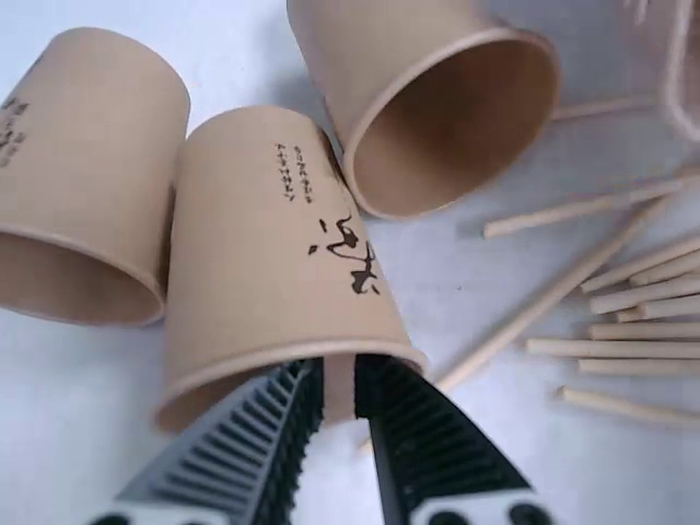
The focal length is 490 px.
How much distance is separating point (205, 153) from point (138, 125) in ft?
0.108

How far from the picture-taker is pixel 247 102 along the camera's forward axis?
8.53 inches

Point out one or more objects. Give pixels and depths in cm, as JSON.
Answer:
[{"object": "paper cup", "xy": [275, 252], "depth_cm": 11.8}]

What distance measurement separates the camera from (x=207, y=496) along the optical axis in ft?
0.266

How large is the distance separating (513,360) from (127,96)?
15.5cm

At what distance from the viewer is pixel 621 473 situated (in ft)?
0.500

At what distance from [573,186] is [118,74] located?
166 millimetres

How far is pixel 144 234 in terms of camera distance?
0.147 m

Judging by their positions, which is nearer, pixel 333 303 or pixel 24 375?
pixel 333 303

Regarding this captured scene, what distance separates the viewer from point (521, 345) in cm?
16.9

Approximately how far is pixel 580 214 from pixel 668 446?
8.2 cm

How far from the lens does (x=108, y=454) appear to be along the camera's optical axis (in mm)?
172

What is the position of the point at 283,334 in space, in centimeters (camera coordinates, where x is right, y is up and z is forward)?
(-1.4, -1.5, 10.3)

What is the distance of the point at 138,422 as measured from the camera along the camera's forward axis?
0.572 feet

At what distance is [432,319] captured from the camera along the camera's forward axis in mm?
175

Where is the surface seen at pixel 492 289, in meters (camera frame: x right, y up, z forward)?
(0.051, -0.009, 0.177)

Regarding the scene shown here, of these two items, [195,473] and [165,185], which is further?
[165,185]

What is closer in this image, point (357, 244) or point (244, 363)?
point (244, 363)
